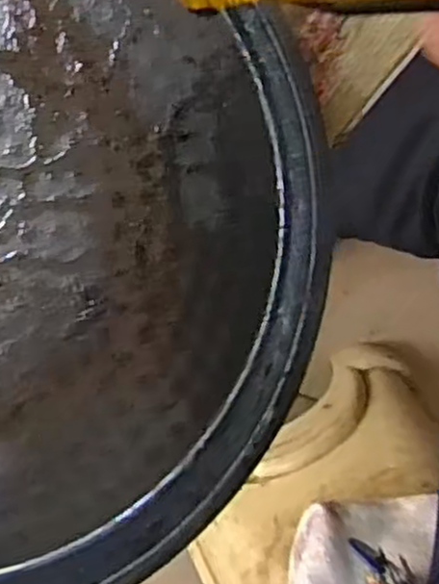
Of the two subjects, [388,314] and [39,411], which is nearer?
[39,411]

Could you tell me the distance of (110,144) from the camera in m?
0.277

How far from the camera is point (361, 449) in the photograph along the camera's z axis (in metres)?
0.741

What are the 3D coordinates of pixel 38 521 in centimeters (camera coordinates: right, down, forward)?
(-7.1, 8.6, 30.7)

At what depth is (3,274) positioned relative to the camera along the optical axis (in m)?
0.286

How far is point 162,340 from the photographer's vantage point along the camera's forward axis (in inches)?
11.33

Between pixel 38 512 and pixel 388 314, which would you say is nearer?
pixel 38 512

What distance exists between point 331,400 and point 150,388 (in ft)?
1.768

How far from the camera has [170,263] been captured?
0.284 m

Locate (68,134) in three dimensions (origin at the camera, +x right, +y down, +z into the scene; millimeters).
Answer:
(-59, -61, 276)

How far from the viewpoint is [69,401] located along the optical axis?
0.296 m

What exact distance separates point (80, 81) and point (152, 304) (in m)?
0.090

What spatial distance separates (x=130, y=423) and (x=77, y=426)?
0.83 inches

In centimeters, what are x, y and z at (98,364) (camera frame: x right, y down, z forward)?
(-4.7, 2.6, 29.2)

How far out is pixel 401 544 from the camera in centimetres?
62.0

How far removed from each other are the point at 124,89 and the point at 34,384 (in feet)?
0.391

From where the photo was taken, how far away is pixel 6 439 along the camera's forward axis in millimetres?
298

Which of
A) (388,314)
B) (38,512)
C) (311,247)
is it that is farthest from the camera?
(388,314)

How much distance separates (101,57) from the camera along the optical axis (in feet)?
0.890

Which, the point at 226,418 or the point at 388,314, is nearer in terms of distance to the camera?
the point at 226,418

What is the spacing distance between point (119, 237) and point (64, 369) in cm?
5.6

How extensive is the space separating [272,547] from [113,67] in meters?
0.504

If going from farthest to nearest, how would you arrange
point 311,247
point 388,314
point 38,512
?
1. point 388,314
2. point 38,512
3. point 311,247
